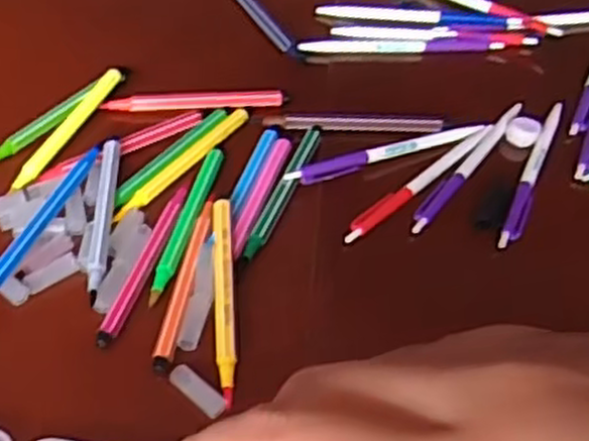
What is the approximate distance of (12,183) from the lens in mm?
452

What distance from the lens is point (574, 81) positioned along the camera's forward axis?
56.2 centimetres

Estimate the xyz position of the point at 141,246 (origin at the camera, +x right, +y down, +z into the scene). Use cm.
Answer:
(-8.5, 1.4, 42.6)

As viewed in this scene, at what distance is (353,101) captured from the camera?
0.53m

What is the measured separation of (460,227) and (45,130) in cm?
25.5

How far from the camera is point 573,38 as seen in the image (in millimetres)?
597

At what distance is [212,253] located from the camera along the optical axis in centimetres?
42.1

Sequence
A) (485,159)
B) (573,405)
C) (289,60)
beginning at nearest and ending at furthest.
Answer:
(573,405), (485,159), (289,60)

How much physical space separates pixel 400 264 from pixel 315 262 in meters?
0.05

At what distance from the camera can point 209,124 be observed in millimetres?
498

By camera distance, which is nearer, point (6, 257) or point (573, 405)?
point (573, 405)

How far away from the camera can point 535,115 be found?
528mm

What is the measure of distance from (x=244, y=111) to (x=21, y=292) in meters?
0.19

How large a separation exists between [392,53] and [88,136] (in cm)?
21.9

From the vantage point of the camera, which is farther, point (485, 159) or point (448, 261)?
point (485, 159)

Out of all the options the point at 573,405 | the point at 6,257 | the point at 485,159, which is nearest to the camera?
the point at 573,405

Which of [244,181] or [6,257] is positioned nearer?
[6,257]

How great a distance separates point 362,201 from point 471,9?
0.682 feet

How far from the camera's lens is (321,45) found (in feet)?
1.85

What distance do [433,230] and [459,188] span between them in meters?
0.04

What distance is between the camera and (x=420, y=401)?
0.464 ft

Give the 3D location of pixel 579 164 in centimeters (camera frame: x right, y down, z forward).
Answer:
(16.8, -3.1, 50.3)

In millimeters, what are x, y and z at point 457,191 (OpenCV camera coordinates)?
(94, -16, 480)
